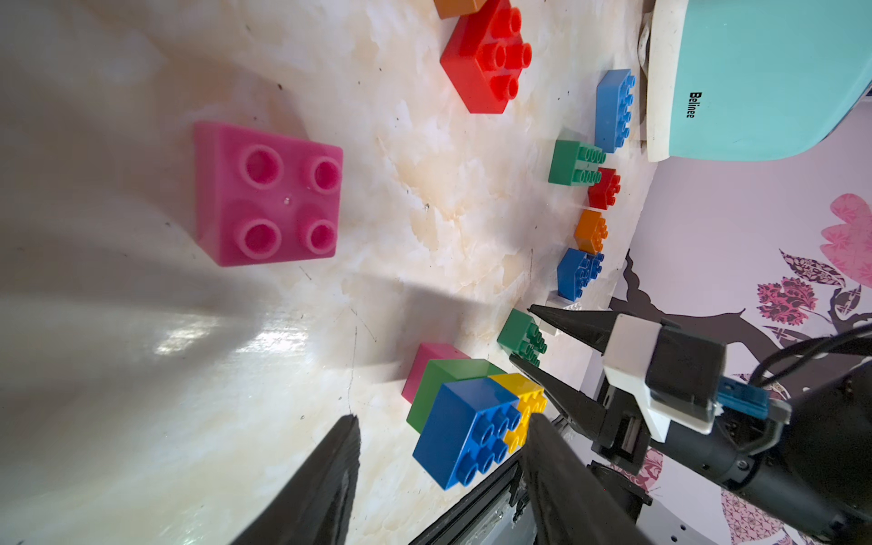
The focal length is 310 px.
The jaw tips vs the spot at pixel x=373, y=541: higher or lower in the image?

higher

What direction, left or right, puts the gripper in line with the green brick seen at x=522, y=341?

right

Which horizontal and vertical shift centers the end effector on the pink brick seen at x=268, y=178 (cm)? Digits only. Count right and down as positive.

[-4.0, -7.2]

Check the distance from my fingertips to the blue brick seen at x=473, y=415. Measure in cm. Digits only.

2.7

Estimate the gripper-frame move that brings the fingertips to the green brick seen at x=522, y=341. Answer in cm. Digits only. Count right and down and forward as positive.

[6.9, 7.9, 13.3]

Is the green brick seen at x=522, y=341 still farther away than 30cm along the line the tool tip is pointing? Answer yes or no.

no

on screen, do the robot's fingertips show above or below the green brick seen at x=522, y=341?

below

